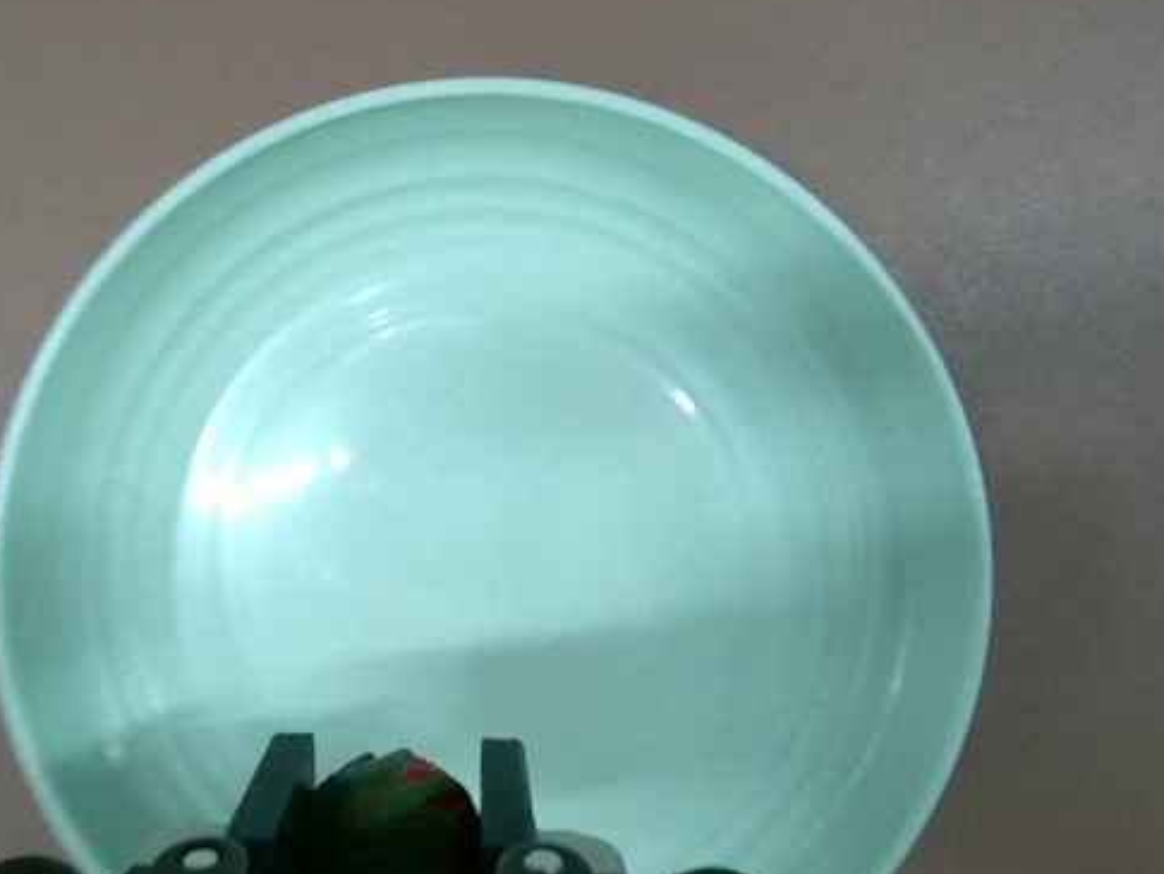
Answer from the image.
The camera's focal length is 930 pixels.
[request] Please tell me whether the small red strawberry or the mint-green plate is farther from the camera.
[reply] The mint-green plate
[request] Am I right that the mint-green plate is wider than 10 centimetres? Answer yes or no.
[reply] Yes
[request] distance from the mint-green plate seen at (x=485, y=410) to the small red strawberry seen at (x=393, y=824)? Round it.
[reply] Approximately 9 centimetres
